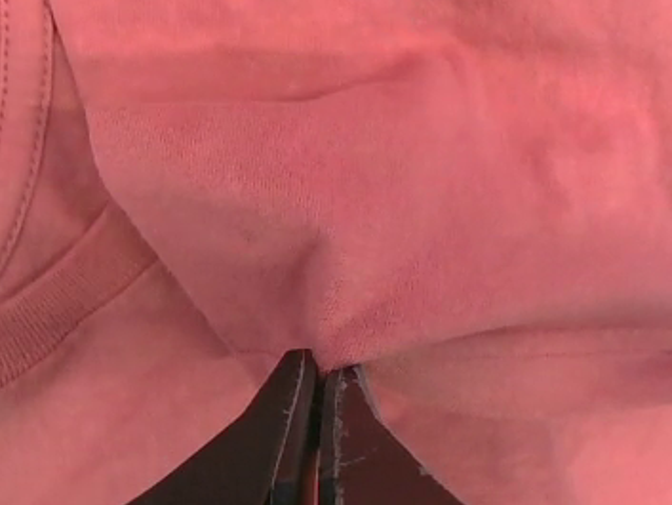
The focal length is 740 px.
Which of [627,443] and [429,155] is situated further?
[627,443]

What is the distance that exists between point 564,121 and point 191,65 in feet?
0.327

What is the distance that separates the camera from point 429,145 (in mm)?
184

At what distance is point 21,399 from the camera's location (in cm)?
18.4

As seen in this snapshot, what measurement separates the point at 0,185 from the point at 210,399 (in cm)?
7.6

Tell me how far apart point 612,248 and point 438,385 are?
0.062 meters

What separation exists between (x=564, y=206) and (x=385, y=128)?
0.055m

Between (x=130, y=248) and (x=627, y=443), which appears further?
(x=627, y=443)

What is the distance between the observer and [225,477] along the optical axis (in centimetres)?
8.5

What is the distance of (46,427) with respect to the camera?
0.188m

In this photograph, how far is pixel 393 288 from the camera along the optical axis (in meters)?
0.180

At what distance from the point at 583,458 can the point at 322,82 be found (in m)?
0.166

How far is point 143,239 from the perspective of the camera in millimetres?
182

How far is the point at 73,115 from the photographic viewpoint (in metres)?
0.173

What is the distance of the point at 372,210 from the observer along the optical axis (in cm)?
17.9

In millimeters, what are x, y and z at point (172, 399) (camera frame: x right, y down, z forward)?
(-43, 39, 199)

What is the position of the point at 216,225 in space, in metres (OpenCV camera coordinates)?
(-0.027, -0.006, 0.172)

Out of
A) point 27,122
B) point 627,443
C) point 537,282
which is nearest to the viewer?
point 27,122

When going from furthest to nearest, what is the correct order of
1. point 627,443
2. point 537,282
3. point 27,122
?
1. point 627,443
2. point 537,282
3. point 27,122

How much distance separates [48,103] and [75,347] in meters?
0.059

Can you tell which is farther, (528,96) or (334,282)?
(528,96)

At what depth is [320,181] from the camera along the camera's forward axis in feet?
0.574

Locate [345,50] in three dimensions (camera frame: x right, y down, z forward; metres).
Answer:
(0.002, -0.050, 0.184)
